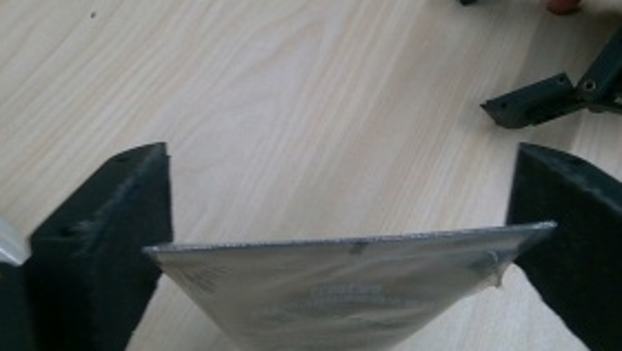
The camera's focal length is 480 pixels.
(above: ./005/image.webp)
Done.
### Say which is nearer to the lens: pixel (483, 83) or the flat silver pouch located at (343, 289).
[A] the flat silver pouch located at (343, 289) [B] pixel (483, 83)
A

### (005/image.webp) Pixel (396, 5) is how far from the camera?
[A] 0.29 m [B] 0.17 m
A

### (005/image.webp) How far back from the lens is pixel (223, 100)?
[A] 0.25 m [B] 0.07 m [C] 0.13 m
A

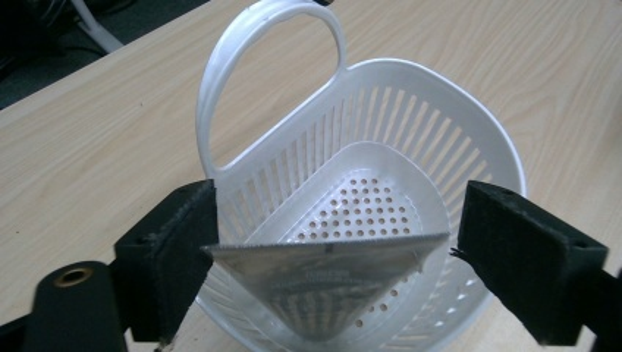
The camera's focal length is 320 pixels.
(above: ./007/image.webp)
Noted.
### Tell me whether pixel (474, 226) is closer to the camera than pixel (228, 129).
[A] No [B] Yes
B

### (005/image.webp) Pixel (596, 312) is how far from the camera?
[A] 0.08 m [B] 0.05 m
A

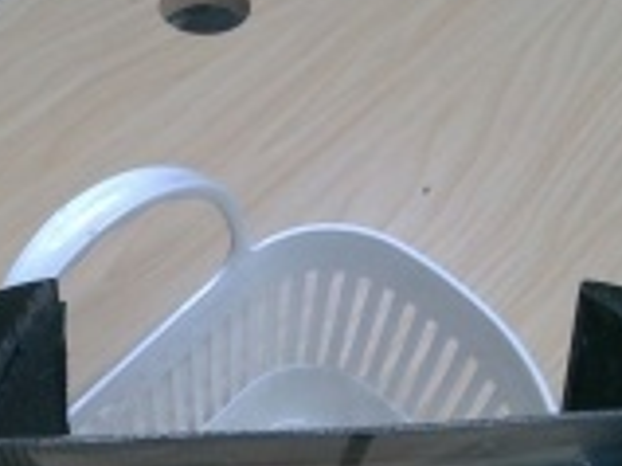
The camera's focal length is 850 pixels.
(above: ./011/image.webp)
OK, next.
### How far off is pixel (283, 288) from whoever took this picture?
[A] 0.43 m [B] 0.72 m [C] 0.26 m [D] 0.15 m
C

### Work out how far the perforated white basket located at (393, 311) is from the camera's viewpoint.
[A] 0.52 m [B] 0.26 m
B

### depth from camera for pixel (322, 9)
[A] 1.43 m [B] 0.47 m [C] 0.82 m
B

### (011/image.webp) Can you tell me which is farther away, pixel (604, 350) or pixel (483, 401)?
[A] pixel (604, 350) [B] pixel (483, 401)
B

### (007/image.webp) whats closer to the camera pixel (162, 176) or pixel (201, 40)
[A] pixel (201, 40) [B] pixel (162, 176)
B

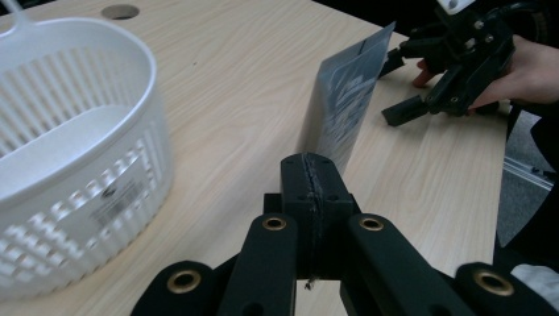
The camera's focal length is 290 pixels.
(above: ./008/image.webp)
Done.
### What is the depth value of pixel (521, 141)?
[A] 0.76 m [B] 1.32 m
B

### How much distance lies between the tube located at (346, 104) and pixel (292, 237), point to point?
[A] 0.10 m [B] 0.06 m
A

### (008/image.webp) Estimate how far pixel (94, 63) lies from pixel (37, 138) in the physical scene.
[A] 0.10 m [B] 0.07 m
B

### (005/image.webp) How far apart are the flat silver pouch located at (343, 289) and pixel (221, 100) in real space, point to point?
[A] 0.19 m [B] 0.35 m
A

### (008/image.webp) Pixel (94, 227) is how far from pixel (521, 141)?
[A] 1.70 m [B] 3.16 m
A

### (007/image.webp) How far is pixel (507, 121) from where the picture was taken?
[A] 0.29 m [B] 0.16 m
A

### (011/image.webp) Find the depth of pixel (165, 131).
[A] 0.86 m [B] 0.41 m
B

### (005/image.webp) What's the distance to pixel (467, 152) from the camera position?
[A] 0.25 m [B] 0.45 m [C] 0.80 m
A

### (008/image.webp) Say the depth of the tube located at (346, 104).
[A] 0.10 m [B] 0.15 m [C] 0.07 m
B

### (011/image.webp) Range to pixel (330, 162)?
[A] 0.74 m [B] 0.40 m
B

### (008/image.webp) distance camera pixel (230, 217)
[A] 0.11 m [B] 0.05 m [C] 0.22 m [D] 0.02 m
C

